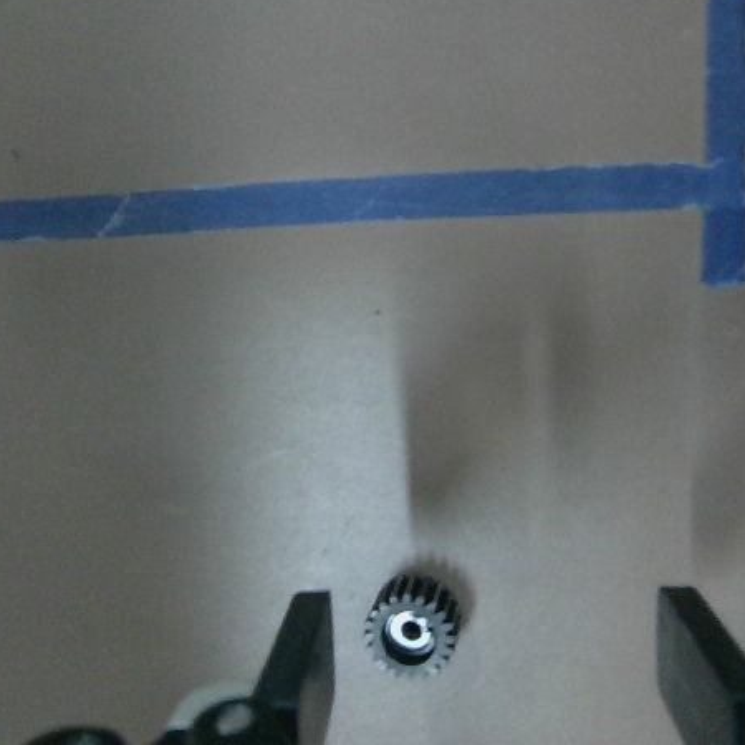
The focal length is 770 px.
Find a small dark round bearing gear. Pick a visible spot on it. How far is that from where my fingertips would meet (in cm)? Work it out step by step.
Where the fingertips would meet: at (492, 625), depth ≈ 16.0 cm
Small dark round bearing gear: at (416, 616), depth ≈ 18.2 cm
Ahead = object depth - fingertip depth = 18.2 - 16.0 = 2.2 cm
Right of the fingertips ≈ -1.6 cm
Down from the fingertips ≈ 0.6 cm
Distance = √(ahead² + right² + down²) = √(2.2² + (-1.6)² + 0.6²) = 2.8 cm
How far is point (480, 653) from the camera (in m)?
0.188
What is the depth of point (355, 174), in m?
0.175
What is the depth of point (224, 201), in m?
0.180
